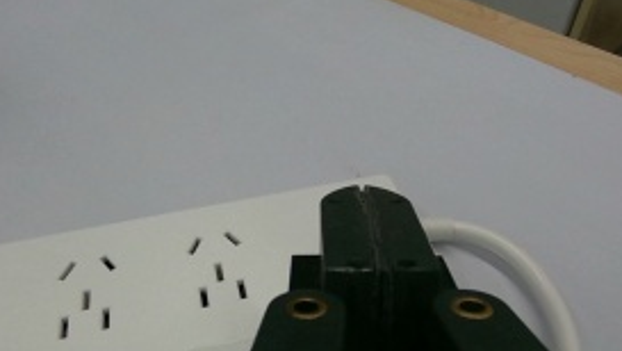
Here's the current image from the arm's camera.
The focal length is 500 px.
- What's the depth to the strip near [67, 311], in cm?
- 15.7cm.
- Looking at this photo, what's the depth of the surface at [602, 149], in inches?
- 10.2in.
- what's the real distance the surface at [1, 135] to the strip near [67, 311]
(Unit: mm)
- 155mm.
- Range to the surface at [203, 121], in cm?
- 27.7cm.
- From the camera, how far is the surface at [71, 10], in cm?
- 38.6cm.
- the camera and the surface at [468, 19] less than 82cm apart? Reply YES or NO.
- YES.
